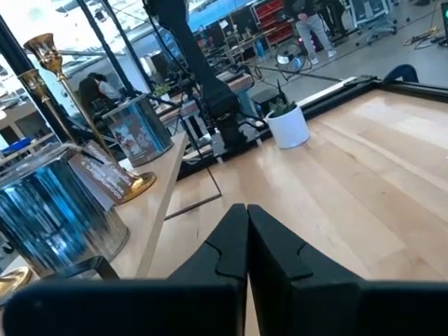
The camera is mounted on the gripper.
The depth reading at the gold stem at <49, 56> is 30.6 centimetres.
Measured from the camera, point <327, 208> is 41.8 centimetres away.
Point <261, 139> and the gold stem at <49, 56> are 53.6 centimetres apart.
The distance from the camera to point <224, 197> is 58.6 centimetres.
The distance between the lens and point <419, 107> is 55.5 centimetres.
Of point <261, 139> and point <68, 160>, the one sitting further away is point <261, 139>.
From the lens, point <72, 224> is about 21.8 centimetres away.
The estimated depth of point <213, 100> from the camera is 71.4 centimetres.
